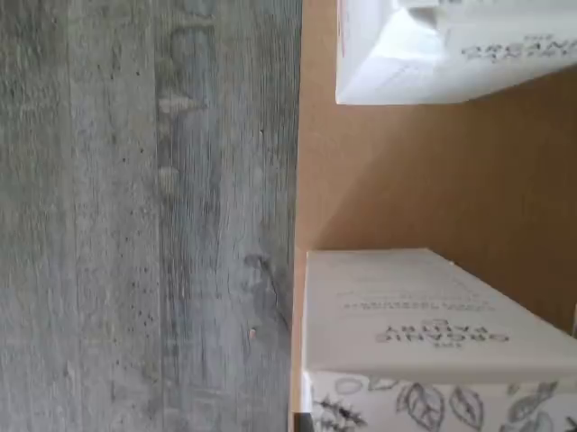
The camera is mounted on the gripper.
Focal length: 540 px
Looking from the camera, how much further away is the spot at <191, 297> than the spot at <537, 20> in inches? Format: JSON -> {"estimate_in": 10.5}
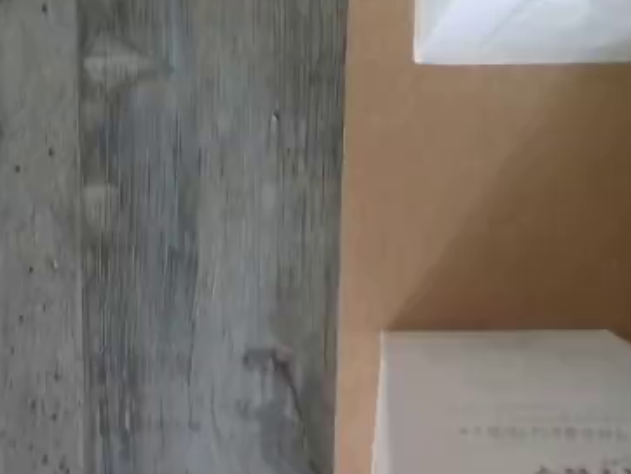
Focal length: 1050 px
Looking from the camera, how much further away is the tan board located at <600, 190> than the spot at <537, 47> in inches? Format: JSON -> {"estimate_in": 1.7}
